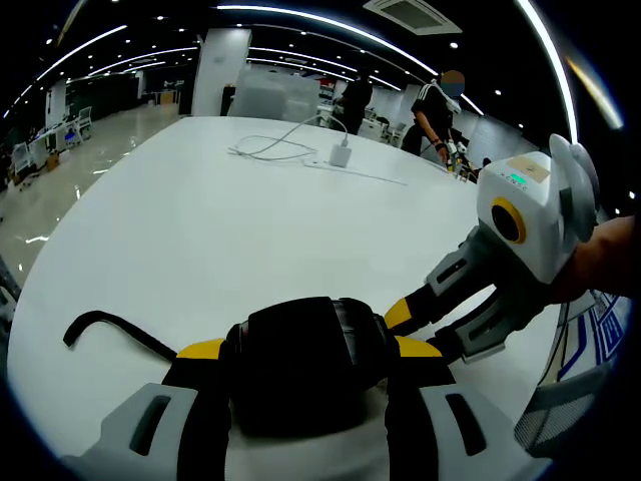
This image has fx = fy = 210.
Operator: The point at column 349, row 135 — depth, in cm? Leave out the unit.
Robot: 99.4
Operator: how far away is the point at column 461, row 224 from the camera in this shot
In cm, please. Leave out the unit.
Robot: 47.2
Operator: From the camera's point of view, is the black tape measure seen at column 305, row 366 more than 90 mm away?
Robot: No.
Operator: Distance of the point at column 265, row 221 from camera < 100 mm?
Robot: No.
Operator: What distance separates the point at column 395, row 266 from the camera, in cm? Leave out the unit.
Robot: 26.5
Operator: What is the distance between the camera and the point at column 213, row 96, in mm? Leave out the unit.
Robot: 3314
